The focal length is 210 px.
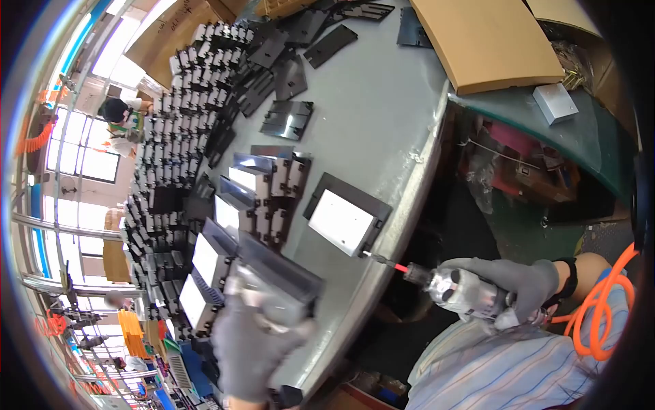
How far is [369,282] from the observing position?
0.303 m

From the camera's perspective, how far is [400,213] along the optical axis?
0.957ft

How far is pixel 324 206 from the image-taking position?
0.308m

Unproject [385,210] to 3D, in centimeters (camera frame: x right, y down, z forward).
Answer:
(8.3, 0.8, 28.9)

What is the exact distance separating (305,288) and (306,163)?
0.229 m

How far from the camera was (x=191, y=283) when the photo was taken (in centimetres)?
29.0

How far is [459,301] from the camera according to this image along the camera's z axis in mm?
146

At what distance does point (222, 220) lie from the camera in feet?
1.073

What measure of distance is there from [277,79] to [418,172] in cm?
40.3

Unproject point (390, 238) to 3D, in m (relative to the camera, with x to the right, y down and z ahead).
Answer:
(0.091, 0.049, 0.293)

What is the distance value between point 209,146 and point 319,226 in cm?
49.8

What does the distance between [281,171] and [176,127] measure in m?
0.455

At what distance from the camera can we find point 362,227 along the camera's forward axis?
10.69 inches

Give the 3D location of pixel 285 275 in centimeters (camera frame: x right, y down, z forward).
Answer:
(-4.3, 7.3, 20.5)

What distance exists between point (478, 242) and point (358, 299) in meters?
0.364

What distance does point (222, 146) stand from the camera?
527 mm

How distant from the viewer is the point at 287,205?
0.368 m
